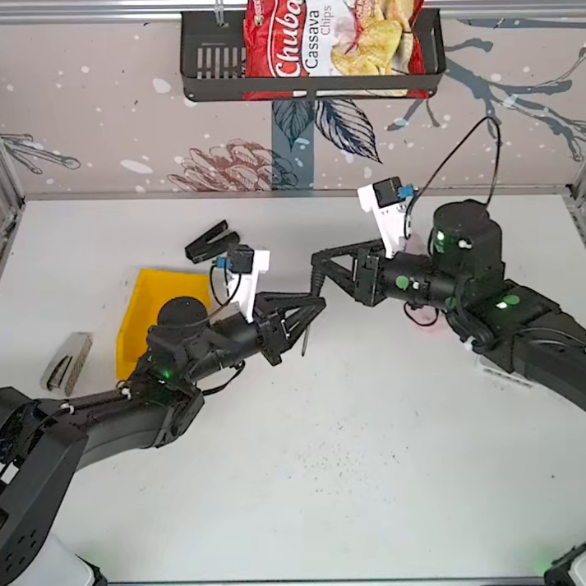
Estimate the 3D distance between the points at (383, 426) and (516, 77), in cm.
66.2
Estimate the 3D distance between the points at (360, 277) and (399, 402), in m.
0.327
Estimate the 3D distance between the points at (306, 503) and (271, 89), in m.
0.612
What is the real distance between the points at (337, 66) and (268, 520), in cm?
66.3
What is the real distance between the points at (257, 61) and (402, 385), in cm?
56.3
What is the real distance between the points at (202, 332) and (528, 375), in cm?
33.5
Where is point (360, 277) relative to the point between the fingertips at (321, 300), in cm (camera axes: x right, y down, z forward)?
3.9, -3.4, -7.3
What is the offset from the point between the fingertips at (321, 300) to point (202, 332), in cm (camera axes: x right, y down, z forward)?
-14.2, 2.3, -12.9
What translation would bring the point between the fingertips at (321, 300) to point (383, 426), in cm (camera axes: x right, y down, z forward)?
10.6, 20.4, 12.9
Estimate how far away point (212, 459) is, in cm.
88.2
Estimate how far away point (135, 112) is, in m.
1.132
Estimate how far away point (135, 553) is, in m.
0.817
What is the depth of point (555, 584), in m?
0.677
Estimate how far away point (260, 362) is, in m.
0.987
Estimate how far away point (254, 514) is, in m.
0.837
